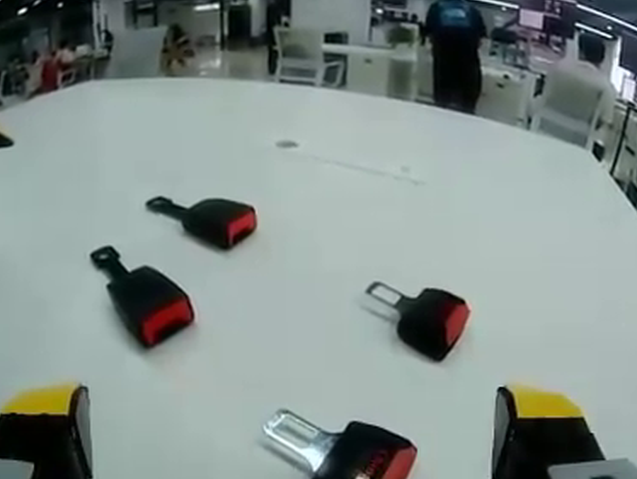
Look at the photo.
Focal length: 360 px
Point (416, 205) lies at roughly 0.495 m from the camera.
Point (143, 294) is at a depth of 0.265 m.
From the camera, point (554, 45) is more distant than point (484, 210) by 1.905 m.
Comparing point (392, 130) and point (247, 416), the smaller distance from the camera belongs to point (247, 416).
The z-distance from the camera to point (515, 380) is 0.248 m.
